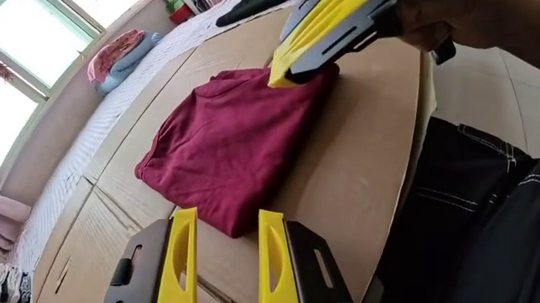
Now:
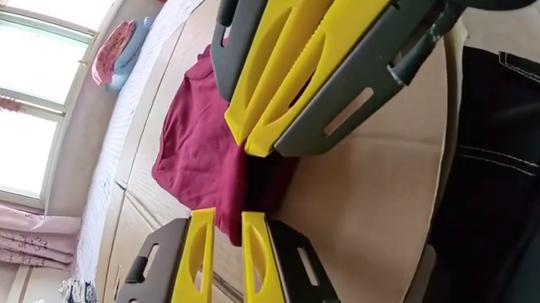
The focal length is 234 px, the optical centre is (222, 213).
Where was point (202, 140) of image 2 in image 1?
[201, 146]
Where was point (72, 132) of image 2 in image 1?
[49, 118]
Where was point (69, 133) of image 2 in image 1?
[46, 118]
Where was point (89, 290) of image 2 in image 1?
[25, 280]
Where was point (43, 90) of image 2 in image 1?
[36, 67]
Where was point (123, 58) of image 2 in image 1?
[122, 63]
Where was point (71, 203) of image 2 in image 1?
[25, 189]
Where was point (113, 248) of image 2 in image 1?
[65, 241]
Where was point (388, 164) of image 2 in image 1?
[365, 187]
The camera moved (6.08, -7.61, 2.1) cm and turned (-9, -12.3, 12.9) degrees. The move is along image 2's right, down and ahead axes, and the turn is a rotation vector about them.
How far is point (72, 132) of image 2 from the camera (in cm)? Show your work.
In image 1: (49, 118)
Lens distortion: too large to triangulate
Depth ≈ 318.3 cm
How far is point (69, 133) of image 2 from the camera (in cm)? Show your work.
In image 1: (46, 118)
Lens distortion: too large to triangulate
Depth ≈ 316.4 cm
